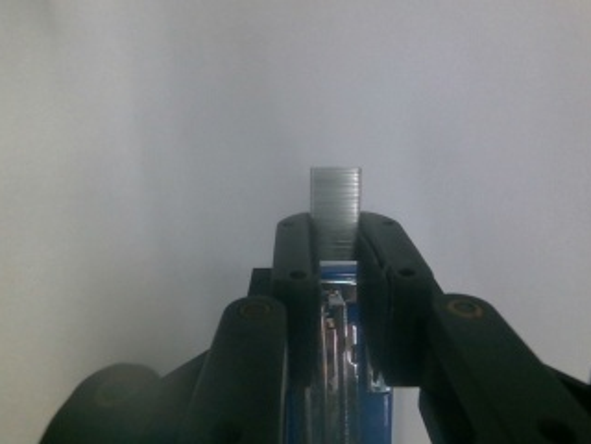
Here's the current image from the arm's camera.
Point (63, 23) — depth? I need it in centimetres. about 19 cm
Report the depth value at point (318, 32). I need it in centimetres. about 18 cm
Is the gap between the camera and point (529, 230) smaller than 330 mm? yes
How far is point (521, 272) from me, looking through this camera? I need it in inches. about 7 in
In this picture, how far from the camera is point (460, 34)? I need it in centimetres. about 18 cm
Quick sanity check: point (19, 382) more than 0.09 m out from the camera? yes
